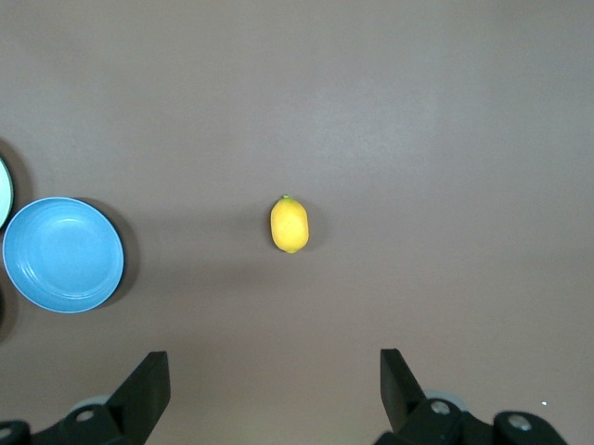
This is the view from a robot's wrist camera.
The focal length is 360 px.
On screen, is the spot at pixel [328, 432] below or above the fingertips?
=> below
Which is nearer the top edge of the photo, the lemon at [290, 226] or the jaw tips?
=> the lemon at [290, 226]
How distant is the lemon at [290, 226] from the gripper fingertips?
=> ~15.4 in
